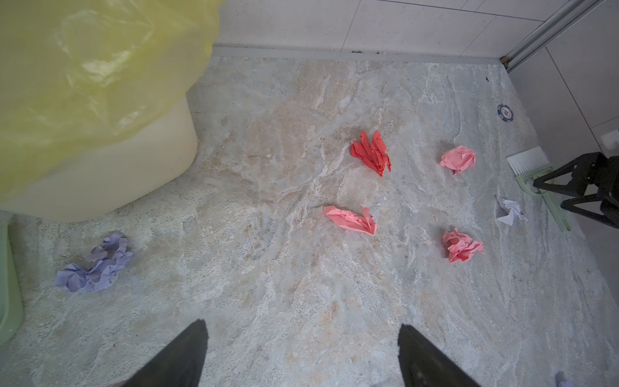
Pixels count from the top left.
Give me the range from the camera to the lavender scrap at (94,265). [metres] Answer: 0.224 meters
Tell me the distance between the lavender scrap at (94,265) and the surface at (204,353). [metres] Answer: 0.228 meters
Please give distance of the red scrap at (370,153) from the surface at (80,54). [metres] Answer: 0.327 meters
